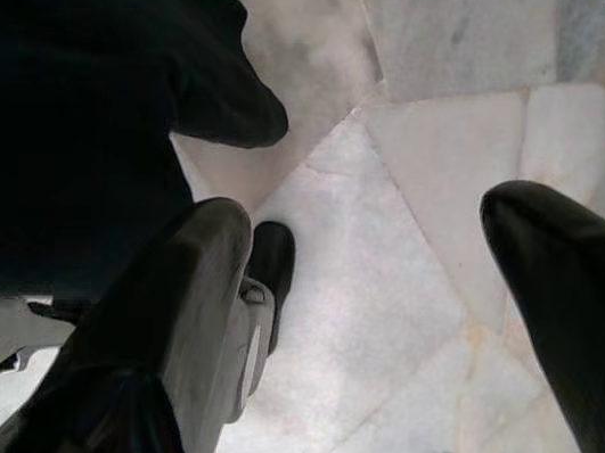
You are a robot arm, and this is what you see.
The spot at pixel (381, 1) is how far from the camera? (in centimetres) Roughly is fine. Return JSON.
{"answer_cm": 62}
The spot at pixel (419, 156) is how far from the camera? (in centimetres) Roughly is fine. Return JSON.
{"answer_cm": 64}
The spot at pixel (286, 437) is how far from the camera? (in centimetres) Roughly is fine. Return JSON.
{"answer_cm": 68}
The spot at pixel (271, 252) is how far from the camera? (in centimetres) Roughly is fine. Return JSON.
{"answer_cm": 62}
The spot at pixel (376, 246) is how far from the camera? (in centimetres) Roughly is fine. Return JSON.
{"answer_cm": 65}
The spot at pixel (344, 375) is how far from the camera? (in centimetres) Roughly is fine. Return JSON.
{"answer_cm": 67}
